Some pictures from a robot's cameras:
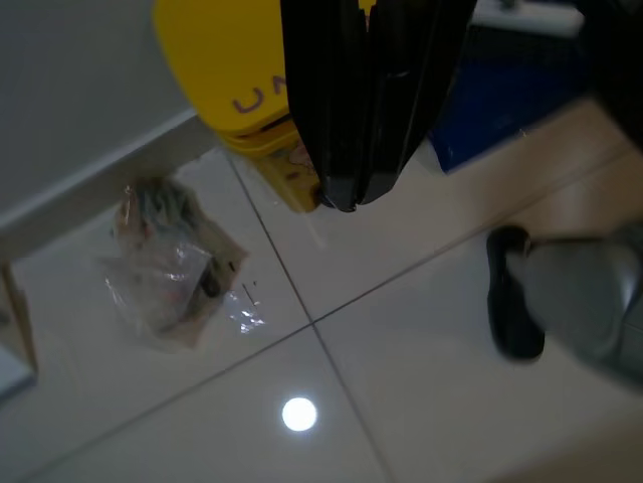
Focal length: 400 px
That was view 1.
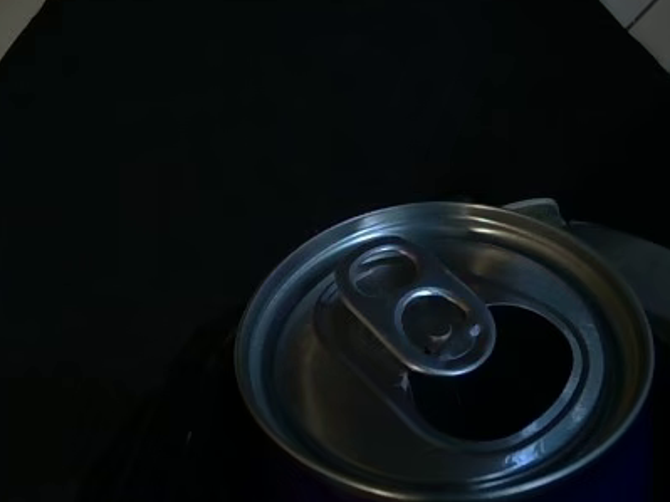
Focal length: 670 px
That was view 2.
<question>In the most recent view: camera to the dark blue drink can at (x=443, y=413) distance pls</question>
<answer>approximately 3.1 inches</answer>
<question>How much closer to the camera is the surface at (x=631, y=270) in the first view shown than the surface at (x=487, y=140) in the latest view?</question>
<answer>13.7 inches</answer>
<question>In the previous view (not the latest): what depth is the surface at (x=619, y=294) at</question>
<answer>approximately 8.6 inches</answer>
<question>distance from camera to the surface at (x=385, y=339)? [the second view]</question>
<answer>approximately 3.1 inches</answer>
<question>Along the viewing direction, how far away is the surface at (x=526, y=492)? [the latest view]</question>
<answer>approximately 2.6 inches</answer>
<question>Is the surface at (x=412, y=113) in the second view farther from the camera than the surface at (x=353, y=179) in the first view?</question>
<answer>yes</answer>
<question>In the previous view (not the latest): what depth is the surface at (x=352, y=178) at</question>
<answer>approximately 3.3 inches</answer>
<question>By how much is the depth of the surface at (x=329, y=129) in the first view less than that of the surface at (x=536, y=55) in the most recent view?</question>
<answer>18.9 inches</answer>
